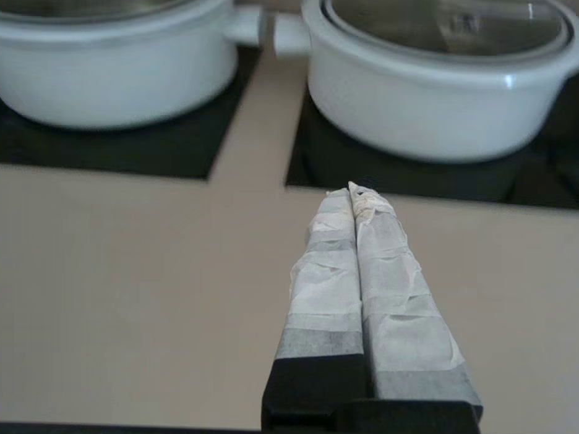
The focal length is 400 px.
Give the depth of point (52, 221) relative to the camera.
40.0 cm.
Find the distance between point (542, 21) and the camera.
47.2 cm.
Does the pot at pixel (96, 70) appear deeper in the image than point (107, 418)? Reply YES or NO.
YES.
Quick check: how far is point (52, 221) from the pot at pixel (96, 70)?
16.4 cm.
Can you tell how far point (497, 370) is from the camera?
28.4 cm.
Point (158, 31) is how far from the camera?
42.7 cm.
